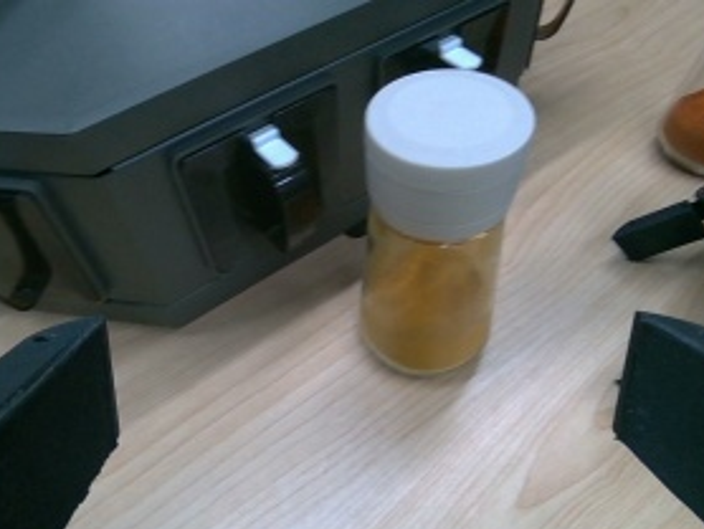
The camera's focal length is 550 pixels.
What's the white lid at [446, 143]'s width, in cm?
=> 4.9
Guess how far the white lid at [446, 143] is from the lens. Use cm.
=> 16.7
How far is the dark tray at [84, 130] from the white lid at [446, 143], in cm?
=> 12.2
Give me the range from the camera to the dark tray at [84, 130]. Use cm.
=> 18.9
